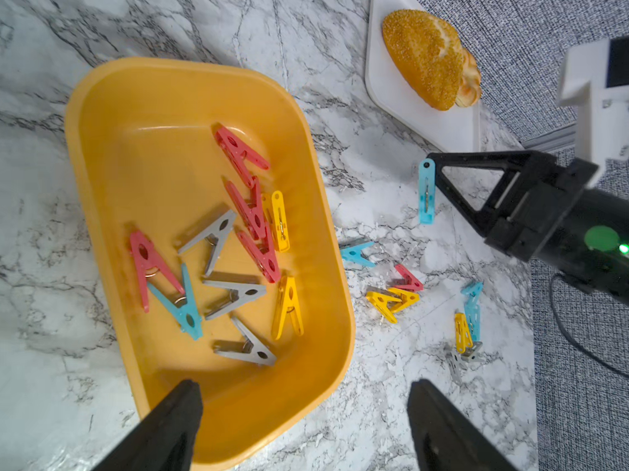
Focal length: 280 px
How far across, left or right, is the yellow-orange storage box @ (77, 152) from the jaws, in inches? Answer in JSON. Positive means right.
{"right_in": -4.5}
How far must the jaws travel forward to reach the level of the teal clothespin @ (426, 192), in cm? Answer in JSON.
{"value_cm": 18.1}
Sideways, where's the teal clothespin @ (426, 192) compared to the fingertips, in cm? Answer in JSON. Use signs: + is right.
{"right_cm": 11.7}
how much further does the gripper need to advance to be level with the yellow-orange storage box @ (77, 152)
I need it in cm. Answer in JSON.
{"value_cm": 8.5}
